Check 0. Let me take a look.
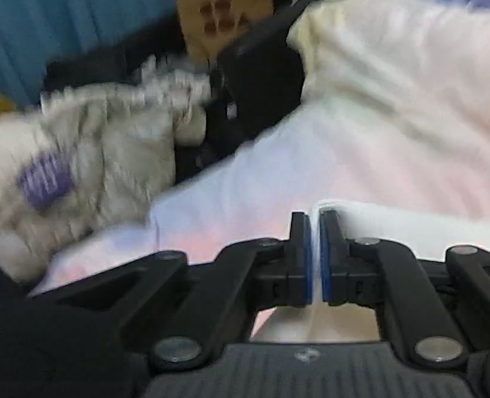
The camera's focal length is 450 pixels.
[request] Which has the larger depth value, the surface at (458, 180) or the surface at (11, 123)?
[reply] the surface at (11, 123)
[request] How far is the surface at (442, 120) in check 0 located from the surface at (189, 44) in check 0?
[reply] 1.013m
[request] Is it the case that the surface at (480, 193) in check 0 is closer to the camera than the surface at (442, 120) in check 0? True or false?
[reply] True.
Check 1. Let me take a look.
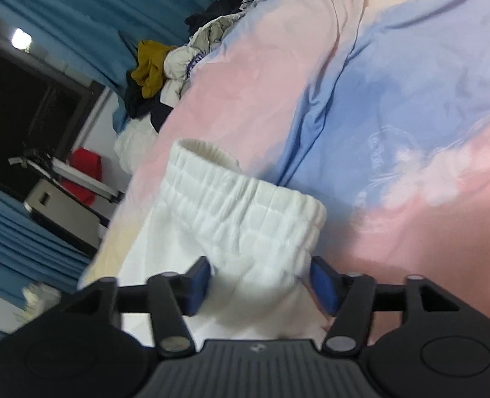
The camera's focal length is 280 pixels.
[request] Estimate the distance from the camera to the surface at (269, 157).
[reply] The depth is 0.284m.
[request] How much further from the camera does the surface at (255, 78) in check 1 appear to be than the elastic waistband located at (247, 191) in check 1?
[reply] About 0.224m further away.
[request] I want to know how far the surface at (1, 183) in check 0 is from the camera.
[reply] Its depth is about 0.787m.
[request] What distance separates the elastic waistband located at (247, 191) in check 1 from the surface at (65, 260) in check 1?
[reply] It comes to 2.032m.
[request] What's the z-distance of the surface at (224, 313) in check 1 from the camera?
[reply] Its depth is about 0.124m.
